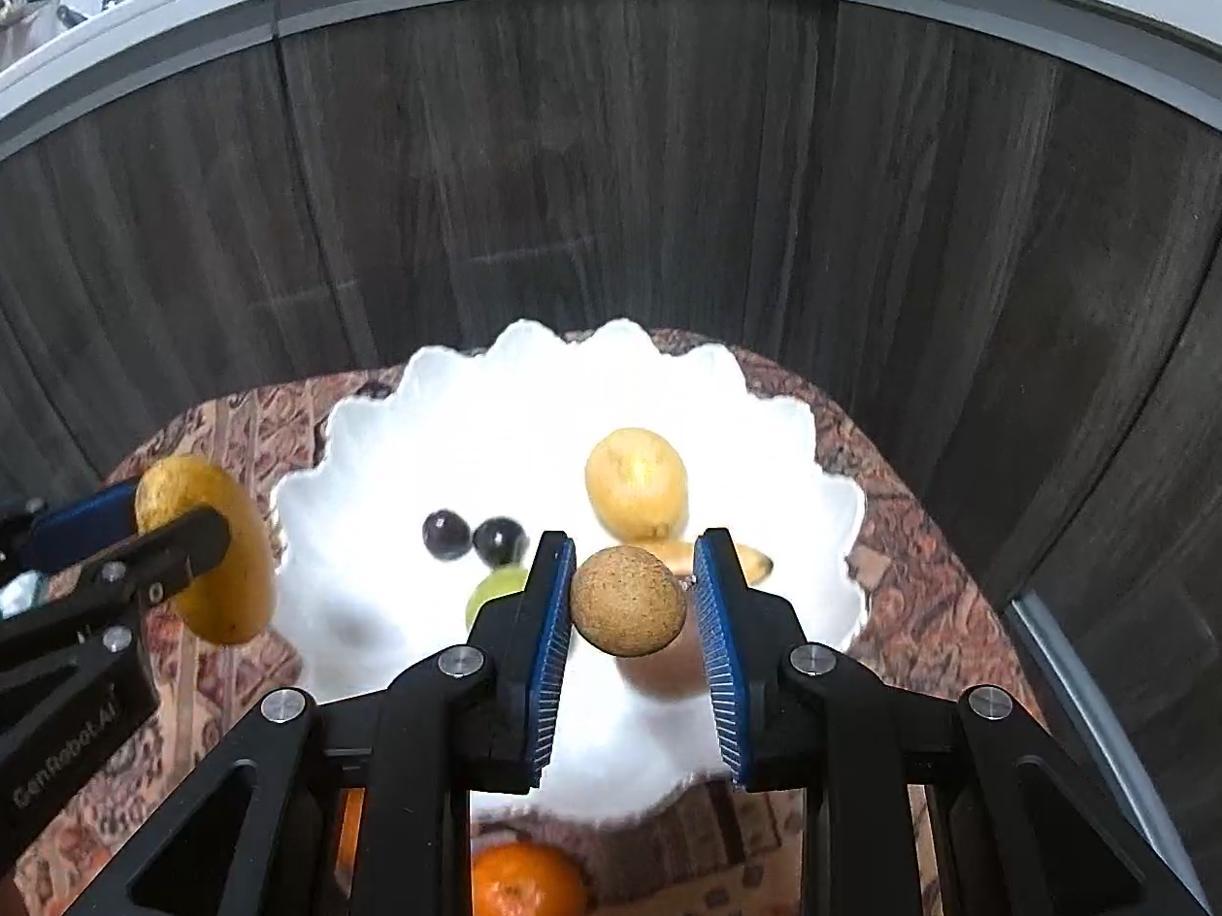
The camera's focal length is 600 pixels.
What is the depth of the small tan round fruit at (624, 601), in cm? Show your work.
Actual size: about 2.2 cm
Opposite edges: (585, 562), (668, 645)
Size in the image = sqrt((668 - 585)^2 + (645 - 562)^2) = 117 px
Depth = focal length * actual size / size in the image = 600 * 2.2 / 117 = 11.3 cm
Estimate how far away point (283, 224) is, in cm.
43.1
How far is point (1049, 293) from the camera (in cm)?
28.1
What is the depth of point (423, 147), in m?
0.431
